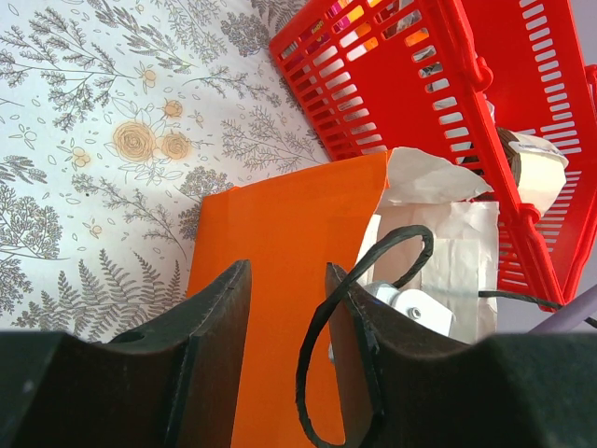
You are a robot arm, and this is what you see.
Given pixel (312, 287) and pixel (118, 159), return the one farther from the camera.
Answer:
pixel (118, 159)
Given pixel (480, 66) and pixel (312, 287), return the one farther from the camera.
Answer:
pixel (480, 66)
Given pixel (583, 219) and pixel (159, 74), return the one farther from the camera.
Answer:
pixel (583, 219)
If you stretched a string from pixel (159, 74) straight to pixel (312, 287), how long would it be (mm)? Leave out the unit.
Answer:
281
